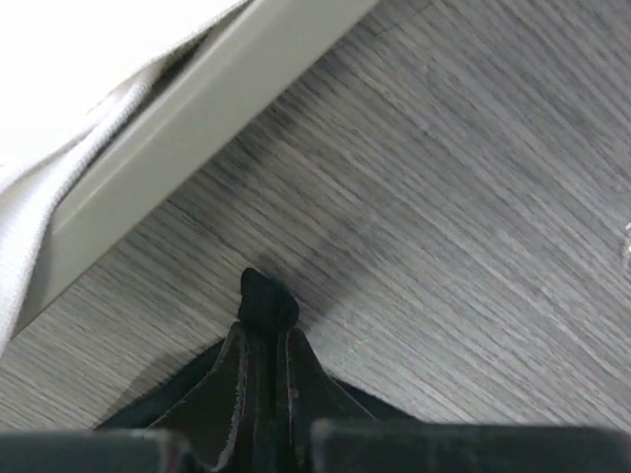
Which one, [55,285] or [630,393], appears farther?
[630,393]

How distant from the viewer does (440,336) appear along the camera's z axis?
153mm

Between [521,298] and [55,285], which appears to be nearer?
[55,285]

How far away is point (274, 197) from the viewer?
13.7cm

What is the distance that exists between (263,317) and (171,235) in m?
0.031

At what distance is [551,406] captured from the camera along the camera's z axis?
16.2 cm

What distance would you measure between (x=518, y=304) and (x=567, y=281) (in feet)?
0.043

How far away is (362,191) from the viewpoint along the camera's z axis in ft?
0.450

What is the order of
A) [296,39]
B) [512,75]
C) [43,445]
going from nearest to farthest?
[43,445] < [296,39] < [512,75]

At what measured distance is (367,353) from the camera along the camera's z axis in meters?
0.154

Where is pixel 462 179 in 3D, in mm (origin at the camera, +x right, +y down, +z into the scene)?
(35, -13, 136)

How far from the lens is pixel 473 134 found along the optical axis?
0.435 feet

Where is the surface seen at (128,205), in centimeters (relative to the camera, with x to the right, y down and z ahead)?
(-2.4, -0.4, 7.1)

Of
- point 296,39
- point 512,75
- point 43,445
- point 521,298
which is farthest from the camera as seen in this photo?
point 521,298

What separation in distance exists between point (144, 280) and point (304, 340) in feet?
0.152

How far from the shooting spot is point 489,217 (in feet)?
0.459

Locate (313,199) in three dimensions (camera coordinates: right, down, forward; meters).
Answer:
(-0.001, -0.009, 0.138)

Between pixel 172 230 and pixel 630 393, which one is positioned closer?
pixel 172 230

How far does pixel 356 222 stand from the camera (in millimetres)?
140

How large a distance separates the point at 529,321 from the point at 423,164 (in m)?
0.053

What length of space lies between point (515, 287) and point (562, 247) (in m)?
0.015

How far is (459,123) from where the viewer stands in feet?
0.432

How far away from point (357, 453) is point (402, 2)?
108mm
